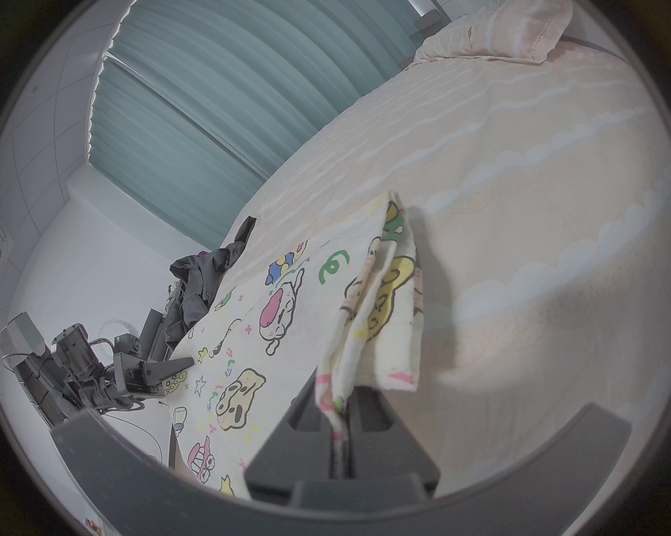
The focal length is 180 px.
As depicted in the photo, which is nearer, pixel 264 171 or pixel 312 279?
pixel 312 279

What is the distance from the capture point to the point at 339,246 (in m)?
0.101

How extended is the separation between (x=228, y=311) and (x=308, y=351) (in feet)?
0.485

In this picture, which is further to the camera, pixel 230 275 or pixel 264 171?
pixel 264 171

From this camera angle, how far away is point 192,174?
1.380 meters

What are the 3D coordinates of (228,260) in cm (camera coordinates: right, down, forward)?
(-31.6, -2.4, 49.0)

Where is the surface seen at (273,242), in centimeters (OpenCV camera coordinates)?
(-10.5, -4.5, 29.8)

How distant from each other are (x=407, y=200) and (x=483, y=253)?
7.5cm

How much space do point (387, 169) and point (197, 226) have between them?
256.7 cm

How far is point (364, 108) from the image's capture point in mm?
474

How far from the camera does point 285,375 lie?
3.74 inches

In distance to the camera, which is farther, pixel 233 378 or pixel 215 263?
pixel 215 263

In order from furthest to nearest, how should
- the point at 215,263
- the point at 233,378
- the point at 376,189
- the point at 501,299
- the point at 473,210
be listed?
the point at 215,263 → the point at 376,189 → the point at 233,378 → the point at 473,210 → the point at 501,299

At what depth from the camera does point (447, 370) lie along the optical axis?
0.064 metres

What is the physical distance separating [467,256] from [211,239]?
2.693m

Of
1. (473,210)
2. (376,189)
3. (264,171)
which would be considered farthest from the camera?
(264,171)

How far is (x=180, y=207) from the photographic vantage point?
5.540ft

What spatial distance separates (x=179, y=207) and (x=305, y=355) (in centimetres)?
255.6

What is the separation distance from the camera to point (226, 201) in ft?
5.435

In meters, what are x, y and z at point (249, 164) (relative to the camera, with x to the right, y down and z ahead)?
(-0.752, -0.911, 1.367)

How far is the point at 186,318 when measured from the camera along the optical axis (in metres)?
0.415

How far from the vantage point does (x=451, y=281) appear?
0.082 m

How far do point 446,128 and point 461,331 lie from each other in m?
0.199
